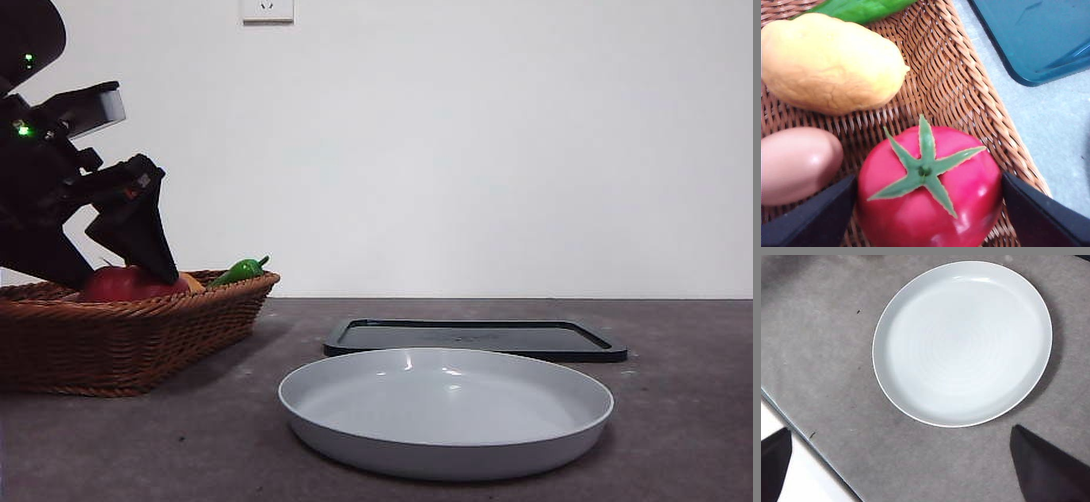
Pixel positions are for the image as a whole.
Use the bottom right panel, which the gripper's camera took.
**quick check: the plate near x=961, y=344 left or right of the tool tip
A. left
B. right**
B. right

**With 60 centimetres more along my pointing direction, would I still be short of the plate near x=961, y=344?
A. No
B. Yes**
A. No

